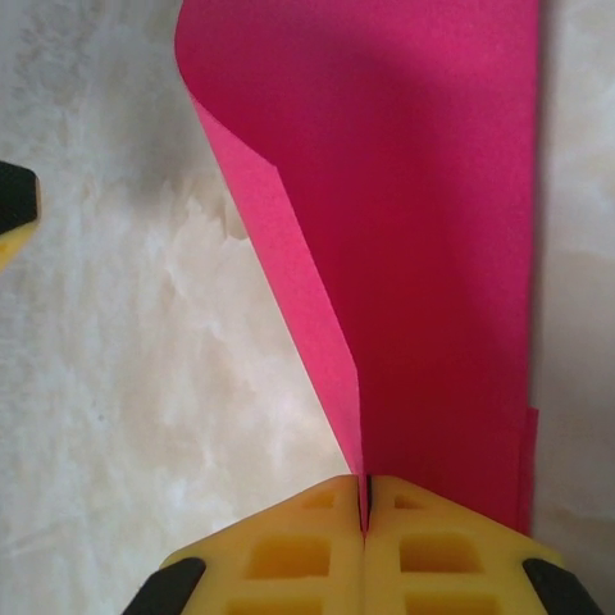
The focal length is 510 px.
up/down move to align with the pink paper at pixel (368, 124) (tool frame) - up 6.2 cm
